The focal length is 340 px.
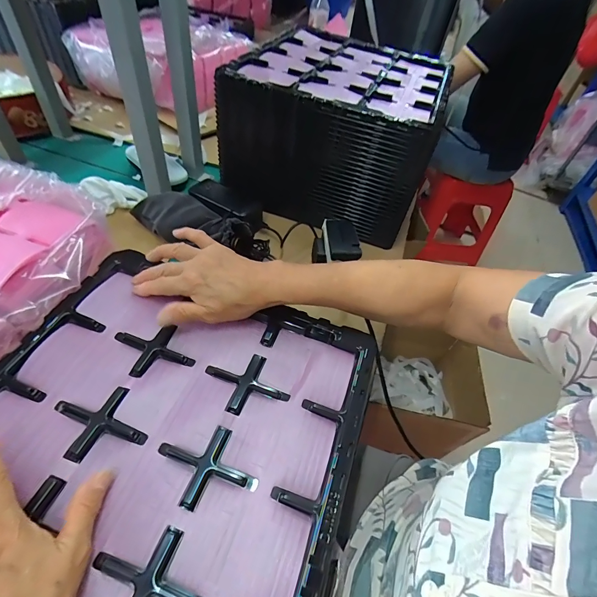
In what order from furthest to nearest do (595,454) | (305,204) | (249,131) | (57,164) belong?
1. (57,164)
2. (305,204)
3. (249,131)
4. (595,454)

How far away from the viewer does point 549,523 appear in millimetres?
195

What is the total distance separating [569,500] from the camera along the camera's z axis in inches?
7.59

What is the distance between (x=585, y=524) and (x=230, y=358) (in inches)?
11.56

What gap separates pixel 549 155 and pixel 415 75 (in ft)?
6.456

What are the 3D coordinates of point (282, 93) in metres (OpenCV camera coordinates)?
(-0.023, -0.289, 0.475)

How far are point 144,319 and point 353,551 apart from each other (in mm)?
360

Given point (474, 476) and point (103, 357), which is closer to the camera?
point (474, 476)

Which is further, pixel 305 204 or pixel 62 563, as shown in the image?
pixel 305 204

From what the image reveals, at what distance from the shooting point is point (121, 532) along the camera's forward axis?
0.256 meters

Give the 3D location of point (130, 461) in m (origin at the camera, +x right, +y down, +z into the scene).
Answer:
(-0.145, 0.140, 0.288)

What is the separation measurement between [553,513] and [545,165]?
2446 mm

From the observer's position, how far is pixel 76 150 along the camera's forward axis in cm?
70.9

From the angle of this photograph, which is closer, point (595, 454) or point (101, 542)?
point (595, 454)

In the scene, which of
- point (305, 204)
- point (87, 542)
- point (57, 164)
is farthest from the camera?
point (57, 164)

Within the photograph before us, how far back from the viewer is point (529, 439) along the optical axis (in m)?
0.244

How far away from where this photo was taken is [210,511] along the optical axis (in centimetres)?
26.9

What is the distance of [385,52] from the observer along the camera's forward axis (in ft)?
2.188

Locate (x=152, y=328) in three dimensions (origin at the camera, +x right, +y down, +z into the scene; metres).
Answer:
(-0.158, 0.032, 0.364)

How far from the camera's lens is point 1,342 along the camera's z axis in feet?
1.155

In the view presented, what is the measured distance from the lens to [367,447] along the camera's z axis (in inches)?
21.02

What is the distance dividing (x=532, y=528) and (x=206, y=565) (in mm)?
222

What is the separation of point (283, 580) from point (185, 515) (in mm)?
88
